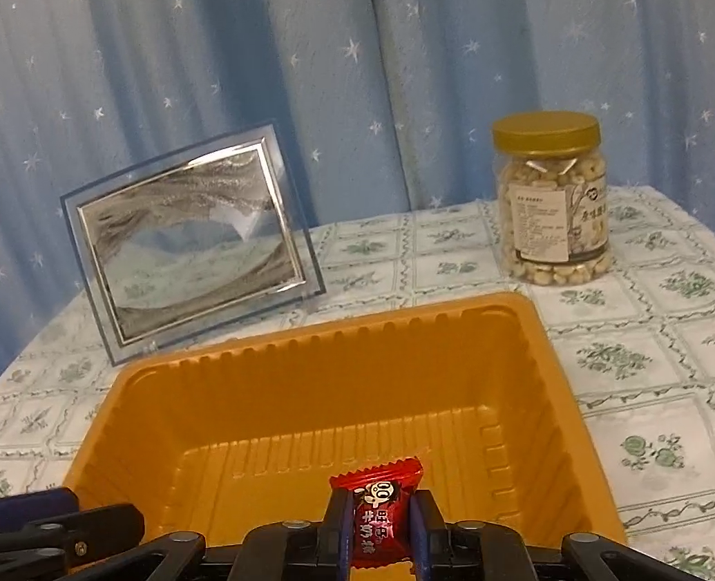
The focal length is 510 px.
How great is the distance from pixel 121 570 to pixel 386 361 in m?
0.239

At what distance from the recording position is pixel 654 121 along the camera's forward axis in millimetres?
601

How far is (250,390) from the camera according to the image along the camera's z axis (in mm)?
317

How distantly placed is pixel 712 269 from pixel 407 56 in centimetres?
42.1

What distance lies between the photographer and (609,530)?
152mm

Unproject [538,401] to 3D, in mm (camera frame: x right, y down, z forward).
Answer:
(87, 51, 232)

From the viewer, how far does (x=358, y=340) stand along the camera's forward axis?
0.301 m

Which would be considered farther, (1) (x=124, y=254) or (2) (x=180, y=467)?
(1) (x=124, y=254)

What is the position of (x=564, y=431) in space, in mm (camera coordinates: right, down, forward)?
(87, 57, 198)

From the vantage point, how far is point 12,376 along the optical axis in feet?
1.656

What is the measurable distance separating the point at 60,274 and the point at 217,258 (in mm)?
522

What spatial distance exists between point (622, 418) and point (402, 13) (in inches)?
20.24

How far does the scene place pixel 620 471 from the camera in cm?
24.1

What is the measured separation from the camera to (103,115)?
0.657m

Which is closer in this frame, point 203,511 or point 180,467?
point 203,511

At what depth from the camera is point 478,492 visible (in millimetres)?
252

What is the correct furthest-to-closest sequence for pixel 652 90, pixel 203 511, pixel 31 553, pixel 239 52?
pixel 239 52, pixel 652 90, pixel 203 511, pixel 31 553

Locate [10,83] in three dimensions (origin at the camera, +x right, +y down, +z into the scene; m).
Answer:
(-0.540, -0.351, 0.633)

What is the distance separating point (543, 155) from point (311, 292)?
9.35 inches

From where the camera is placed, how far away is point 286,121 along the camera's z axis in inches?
25.28

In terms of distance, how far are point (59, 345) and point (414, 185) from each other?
486 mm

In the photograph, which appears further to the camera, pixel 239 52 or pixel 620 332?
pixel 239 52

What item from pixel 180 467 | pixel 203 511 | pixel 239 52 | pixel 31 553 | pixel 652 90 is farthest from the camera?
pixel 239 52
